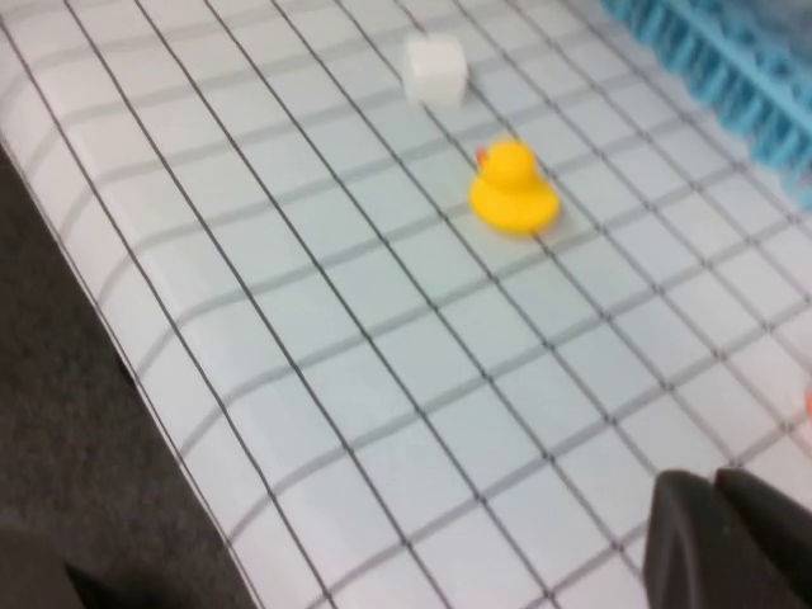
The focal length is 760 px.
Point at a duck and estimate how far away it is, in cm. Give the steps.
Pixel: (513, 190)
Opposite edges: (485, 152), (534, 234)
Apparent size = √((534 - 485)² + (234 - 152)²) = 96 px
Physical size ≈ 5.1 cm
Distance from the camera = focal length × physical size / apparent size = 760 × 5.1 / 96 = 40.4 cm
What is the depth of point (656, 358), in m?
0.393
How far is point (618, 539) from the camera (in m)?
0.336
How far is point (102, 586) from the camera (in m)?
1.057
